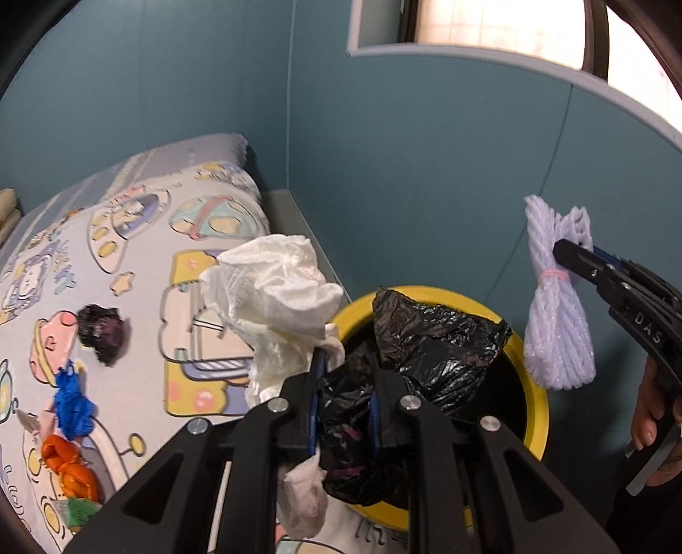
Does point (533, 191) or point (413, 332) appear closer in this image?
point (413, 332)

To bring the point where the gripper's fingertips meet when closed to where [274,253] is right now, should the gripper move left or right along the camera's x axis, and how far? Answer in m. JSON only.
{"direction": "left", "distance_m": 0.026}

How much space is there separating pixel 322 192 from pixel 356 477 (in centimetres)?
108.7

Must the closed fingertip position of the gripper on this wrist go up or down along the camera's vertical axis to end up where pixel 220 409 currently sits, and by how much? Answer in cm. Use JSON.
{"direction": "down", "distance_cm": 7.7}

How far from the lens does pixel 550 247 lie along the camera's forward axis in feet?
0.46

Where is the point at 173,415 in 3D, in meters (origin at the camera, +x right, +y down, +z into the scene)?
(-0.163, 0.121, 0.194)

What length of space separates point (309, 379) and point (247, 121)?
1.60 metres

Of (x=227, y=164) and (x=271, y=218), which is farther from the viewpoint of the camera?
(x=271, y=218)

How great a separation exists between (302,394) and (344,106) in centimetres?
86.5

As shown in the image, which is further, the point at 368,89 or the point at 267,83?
the point at 267,83

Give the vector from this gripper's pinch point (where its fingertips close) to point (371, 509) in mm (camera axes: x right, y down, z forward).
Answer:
(23, 130, 14)

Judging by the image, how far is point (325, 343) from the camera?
0.11 meters

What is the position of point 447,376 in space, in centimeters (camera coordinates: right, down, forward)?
(4.7, 3.9, 10.6)

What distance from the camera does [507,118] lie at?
0.26 meters

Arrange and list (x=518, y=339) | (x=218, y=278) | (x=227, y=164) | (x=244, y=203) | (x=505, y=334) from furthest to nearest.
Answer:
(x=227, y=164), (x=244, y=203), (x=518, y=339), (x=505, y=334), (x=218, y=278)

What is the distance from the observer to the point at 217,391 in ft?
0.72

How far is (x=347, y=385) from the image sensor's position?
0.293 ft

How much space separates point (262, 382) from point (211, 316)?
0.20 meters

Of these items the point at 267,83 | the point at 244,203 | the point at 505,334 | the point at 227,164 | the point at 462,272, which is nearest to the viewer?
the point at 505,334

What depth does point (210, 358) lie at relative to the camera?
9.53 inches

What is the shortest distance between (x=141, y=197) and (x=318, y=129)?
741 mm

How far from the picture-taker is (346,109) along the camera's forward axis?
67.8cm

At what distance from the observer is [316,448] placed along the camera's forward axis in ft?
0.22

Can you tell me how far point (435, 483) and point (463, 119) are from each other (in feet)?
1.55

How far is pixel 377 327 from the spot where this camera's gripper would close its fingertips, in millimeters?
26

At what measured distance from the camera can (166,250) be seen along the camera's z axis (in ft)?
1.15

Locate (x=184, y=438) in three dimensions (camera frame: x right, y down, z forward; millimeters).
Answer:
(-45, 42, 56)
